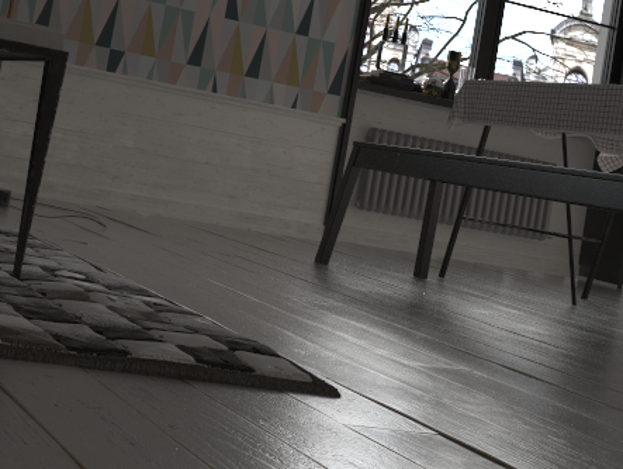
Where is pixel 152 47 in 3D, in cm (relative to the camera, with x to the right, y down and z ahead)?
(-71, -84, 556)

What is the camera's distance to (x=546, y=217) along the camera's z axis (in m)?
6.95

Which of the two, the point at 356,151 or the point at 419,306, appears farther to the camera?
the point at 356,151

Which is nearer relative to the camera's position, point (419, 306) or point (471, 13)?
point (419, 306)

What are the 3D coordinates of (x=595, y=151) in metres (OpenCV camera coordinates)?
(1.57, -0.48, 7.19)

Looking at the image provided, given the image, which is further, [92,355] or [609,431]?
[609,431]

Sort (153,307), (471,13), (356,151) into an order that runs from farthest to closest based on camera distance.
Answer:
(471,13) → (356,151) → (153,307)

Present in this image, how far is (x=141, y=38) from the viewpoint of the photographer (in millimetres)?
5525

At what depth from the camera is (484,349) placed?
2.93 metres

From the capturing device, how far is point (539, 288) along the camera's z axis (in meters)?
5.66

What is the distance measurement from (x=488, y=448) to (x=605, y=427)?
0.48 metres

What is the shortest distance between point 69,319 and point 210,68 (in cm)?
381

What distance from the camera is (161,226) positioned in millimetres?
4980

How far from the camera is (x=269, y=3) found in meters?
5.81

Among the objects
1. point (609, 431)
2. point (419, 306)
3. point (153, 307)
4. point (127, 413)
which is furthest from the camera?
point (419, 306)

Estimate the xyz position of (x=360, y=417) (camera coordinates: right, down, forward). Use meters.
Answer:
(0.06, 0.25, 1.82)

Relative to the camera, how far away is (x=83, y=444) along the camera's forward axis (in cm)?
133

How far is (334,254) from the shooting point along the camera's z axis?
5292 millimetres

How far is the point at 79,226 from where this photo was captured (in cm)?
421

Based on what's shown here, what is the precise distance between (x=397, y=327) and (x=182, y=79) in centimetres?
288

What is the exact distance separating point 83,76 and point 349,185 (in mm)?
1511

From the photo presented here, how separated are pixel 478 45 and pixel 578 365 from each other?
12.7ft

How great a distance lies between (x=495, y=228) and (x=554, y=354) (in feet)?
12.3
